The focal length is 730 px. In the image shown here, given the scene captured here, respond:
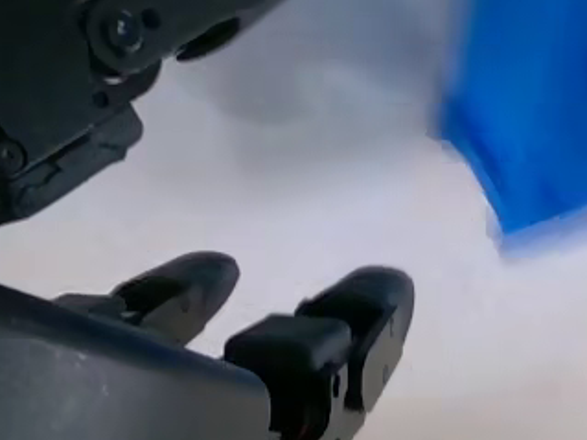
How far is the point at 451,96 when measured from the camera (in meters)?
0.36

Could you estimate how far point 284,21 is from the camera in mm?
293

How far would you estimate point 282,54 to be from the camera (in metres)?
0.31

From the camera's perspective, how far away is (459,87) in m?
0.35

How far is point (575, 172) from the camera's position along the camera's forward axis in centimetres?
34.4

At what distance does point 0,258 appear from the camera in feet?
1.08

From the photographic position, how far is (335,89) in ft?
1.09

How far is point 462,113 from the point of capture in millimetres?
350

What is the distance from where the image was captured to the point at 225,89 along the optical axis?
1.015 feet
